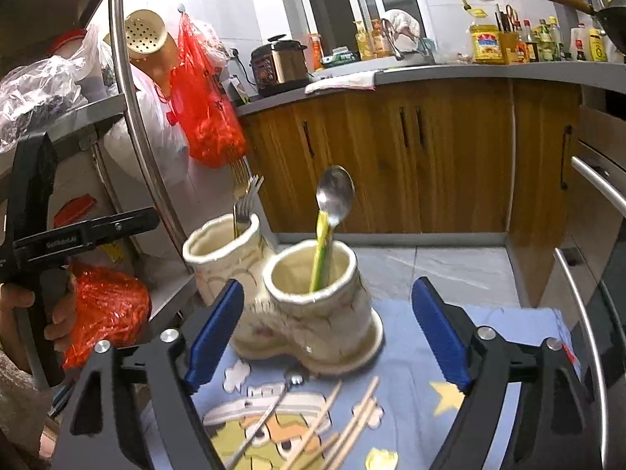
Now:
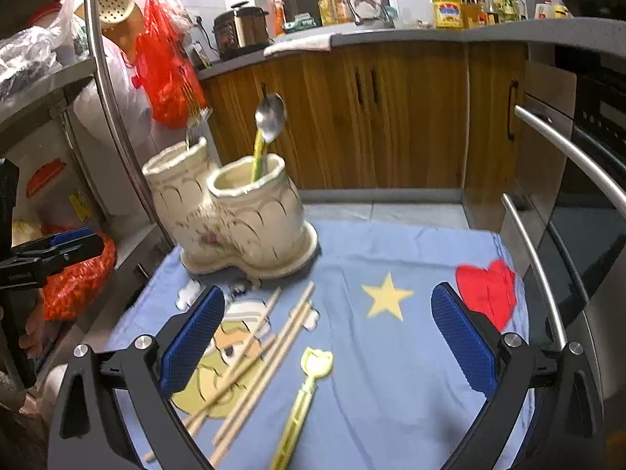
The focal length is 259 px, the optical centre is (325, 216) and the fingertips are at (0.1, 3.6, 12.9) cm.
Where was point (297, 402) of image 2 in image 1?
out of view
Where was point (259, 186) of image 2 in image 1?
[329, 294]
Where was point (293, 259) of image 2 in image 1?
[358, 354]
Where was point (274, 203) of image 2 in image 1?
[345, 308]
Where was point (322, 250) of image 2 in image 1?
[387, 339]
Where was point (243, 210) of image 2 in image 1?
[310, 316]
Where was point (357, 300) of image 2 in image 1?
[424, 397]
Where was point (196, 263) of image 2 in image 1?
[246, 347]
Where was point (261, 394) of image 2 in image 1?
out of view
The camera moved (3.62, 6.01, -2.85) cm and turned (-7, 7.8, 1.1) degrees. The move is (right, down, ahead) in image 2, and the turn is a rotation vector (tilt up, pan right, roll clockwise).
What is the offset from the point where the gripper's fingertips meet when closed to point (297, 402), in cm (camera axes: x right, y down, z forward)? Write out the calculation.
In image 1: out of view, so can't triangulate
Estimated depth ≈ 16.1 cm
Right of the camera ≈ -2.2 cm
Down from the camera ≈ 14.4 cm
From the fingertips = (right, down, depth) - fingertips = (-2.2, 14.4, 16.1) - (0.1, 3.6, 12.9) = (-2.3, 10.8, 3.2) cm
Between the fingers? no
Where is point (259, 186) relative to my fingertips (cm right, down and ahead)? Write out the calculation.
In image 1: (329, 294)
Lens distortion: small
Without the rotation = (329, 294) rotated by (7, -7.8, -1.1) degrees = (295, 261)
Shift in y = 261 - 186 = 75 px
Pixels from centre = 261 - 216 = 45 px
Depth = (focal length · move down - pixels from centre · move ahead) / shift = (259 · 6.01 - 45 · (-2.85)) / 75 = (1556.59 - (-128.25)) / 75 = 1684.84 / 75 = 22.5 cm
Right of the camera ≈ -5.9 cm
Down from the camera ≈ -2.6 cm
From the fingertips = (right, down, depth) - fingertips = (-5.9, -2.6, 22.5) - (0.1, 3.6, 12.9) = (-6.0, -6.2, 9.6) cm
Between the fingers? no
